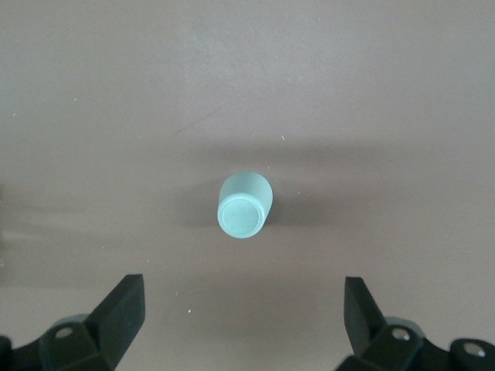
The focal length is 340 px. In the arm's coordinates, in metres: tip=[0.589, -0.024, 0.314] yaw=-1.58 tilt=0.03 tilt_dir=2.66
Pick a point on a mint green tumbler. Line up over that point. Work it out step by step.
Mint green tumbler: at (246, 192)
Where the gripper would land: (264, 170)
Error right in the image ≈ -0.020 m
Error up in the image ≈ -0.013 m
Image right, in the arm's axes = (cos(yaw), sin(yaw)) = (cos(-1.58), sin(-1.58)) = (-0.009, -1.000)
Image up, in the arm's axes = (-sin(yaw), cos(yaw)) = (1.000, -0.009)
Move = error right · image right + error up · image up = -0.020 · (-0.009, -1.000) + (-0.013) · (1.000, -0.009) = (-0.013, 0.020) m
Goal = tip + move = (0.589, -0.024) + (-0.013, 0.020) = (0.576, -0.004) m
Length of the move = √((-0.013)² + 0.020²) = 0.024 m
Already lined up (within 0.02 m)? 0.024 ≥ 0.02, so no
